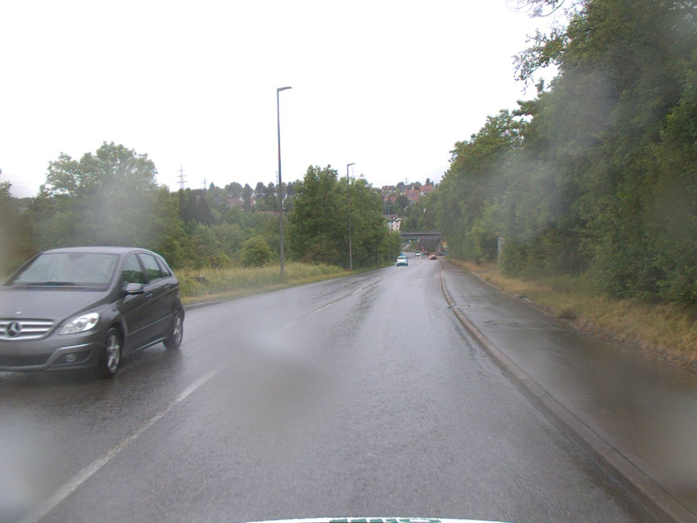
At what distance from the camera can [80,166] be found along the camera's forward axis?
5984 cm

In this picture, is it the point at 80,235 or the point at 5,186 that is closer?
the point at 80,235

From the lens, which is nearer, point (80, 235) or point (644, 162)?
point (644, 162)

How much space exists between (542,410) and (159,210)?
189ft

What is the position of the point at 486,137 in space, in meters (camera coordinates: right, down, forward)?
(13.69, -11.69, 69.66)

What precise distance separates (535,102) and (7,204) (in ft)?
191

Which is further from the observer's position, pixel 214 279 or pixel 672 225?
pixel 214 279

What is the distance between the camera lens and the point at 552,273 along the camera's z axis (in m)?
24.1

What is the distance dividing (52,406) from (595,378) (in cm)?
653

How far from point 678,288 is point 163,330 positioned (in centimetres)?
762

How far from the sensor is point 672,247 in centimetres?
1112

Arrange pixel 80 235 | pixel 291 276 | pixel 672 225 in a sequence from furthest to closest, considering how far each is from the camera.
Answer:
pixel 80 235 → pixel 291 276 → pixel 672 225

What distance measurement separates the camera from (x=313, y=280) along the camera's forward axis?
4495cm

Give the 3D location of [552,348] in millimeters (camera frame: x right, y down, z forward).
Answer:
(3135, 1268, 10832)

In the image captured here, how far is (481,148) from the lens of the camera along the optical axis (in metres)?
58.1

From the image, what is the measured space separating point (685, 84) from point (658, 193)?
1711mm

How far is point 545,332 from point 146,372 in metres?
7.45

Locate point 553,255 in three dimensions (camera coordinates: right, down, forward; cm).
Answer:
(692, -20, 2381)

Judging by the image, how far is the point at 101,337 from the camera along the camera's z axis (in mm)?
8791

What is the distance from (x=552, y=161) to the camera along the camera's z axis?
24.8 meters

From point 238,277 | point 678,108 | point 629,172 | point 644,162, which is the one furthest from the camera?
point 238,277

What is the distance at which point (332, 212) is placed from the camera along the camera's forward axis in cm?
6722

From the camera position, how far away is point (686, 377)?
9539 mm
